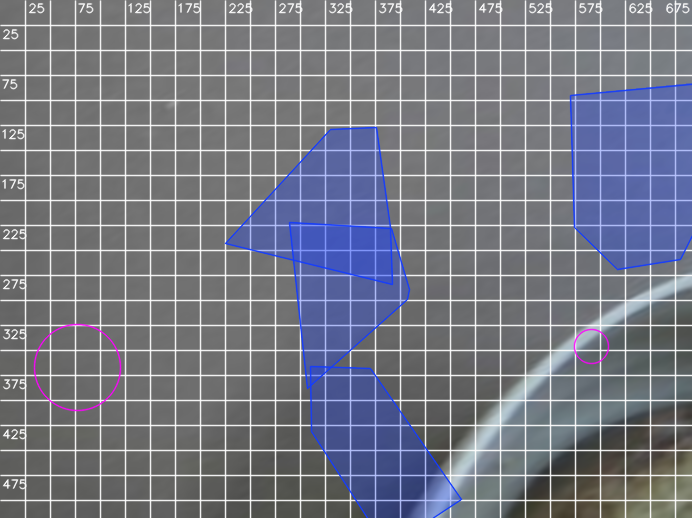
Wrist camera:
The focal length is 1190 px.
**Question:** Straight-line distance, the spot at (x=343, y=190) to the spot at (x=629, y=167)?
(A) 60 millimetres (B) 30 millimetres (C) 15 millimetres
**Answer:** (A)

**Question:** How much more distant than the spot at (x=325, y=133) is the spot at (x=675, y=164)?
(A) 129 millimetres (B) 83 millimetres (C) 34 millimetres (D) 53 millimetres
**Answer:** (C)

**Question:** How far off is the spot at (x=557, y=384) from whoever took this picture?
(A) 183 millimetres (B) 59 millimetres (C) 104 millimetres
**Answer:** (A)

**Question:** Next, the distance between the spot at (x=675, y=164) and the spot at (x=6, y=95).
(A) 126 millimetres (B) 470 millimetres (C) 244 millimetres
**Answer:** (A)

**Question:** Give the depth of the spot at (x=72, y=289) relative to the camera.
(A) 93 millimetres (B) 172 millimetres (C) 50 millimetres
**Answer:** (B)

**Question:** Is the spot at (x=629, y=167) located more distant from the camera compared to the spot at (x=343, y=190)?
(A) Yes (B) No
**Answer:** (A)

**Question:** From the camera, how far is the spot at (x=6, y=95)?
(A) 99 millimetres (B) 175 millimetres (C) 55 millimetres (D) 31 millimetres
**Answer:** (B)

